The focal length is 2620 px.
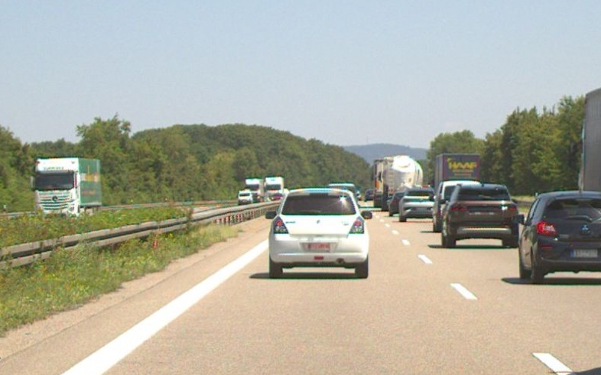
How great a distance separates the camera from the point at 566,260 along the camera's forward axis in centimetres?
4047

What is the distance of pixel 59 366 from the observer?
69.8ft

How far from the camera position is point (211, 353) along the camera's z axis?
22568 mm

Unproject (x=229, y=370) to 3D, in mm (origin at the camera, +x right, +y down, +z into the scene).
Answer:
(-555, 1420, 20469)

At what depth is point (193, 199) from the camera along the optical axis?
7200 cm

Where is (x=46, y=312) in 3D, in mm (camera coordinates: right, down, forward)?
(-2794, 1372, 28870)

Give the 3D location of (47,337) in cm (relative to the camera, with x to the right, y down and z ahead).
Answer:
(-242, 142, 2498)

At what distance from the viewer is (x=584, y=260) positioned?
40.7 meters

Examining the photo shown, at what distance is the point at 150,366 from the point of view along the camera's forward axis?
69.7ft

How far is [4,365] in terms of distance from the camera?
21212 mm

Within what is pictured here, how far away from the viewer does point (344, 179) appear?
139 ft

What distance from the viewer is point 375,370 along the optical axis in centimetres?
2056
